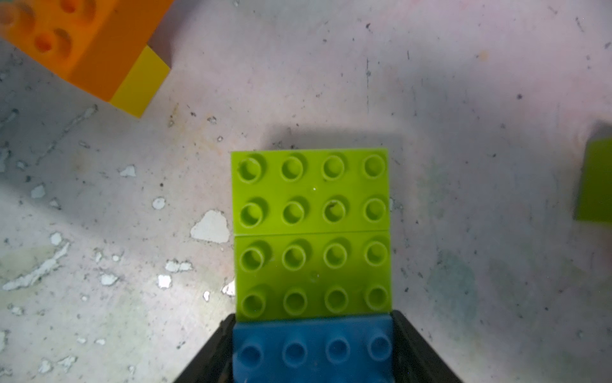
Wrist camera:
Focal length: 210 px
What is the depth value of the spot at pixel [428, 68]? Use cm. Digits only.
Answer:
11.8
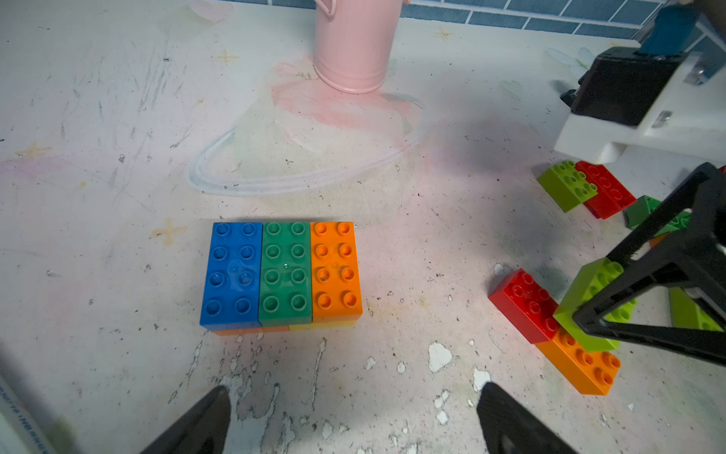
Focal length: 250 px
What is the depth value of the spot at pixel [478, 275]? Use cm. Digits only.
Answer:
23.0
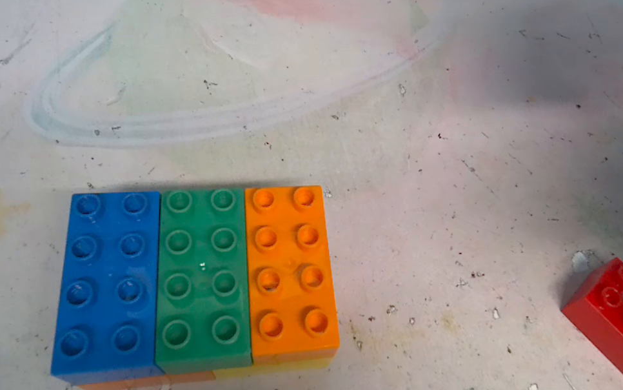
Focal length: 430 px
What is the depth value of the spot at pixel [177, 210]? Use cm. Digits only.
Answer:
16.9
